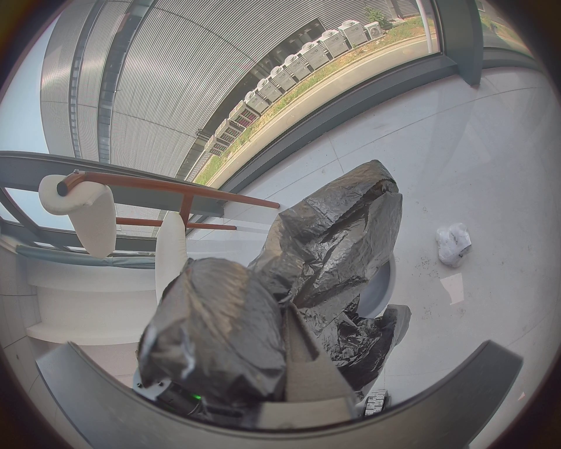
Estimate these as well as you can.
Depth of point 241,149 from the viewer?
0.691 m.
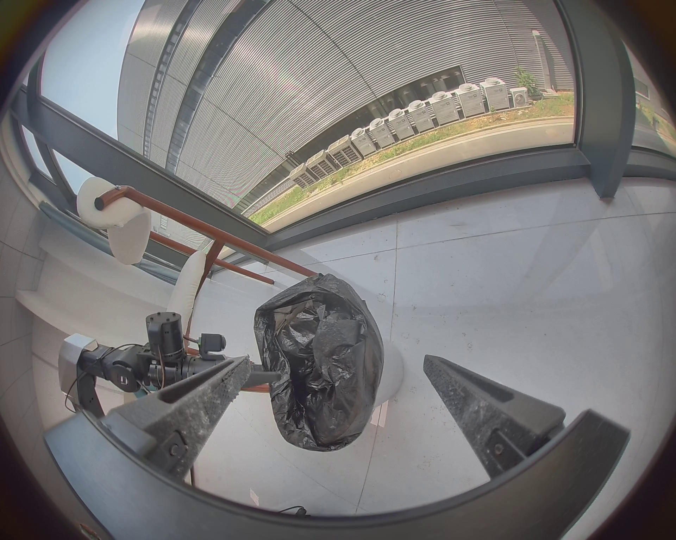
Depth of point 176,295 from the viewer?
0.360 m.
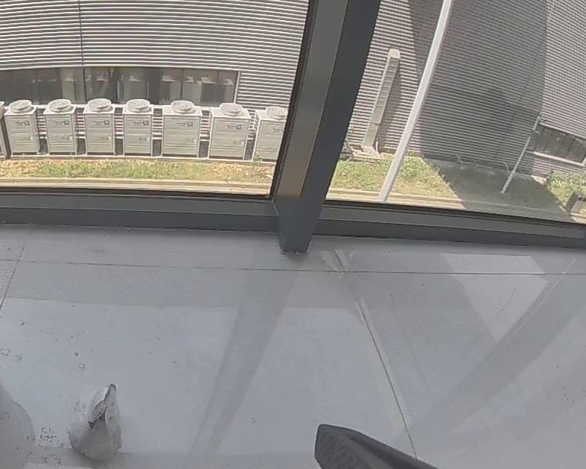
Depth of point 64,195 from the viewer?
0.872 m.
